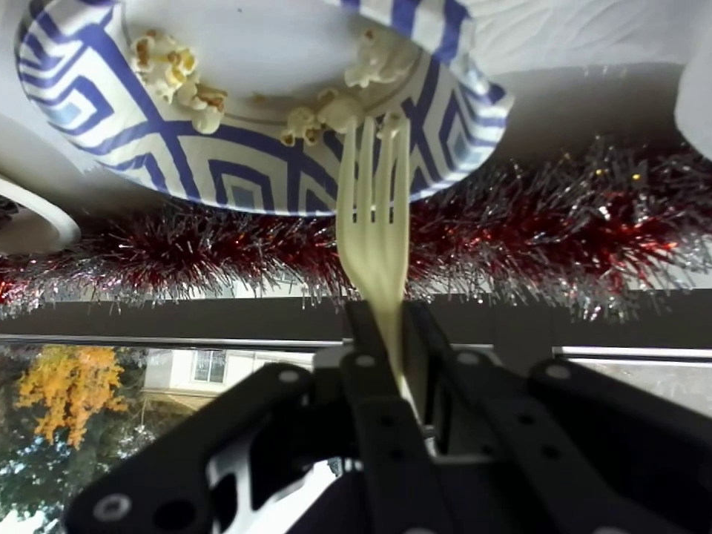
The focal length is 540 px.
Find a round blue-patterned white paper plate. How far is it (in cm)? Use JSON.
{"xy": [250, 167], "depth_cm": 23.5}
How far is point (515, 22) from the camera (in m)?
0.17
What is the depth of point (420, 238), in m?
0.28
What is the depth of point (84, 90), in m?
0.18
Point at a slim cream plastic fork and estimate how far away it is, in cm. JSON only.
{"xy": [377, 256], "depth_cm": 16.7}
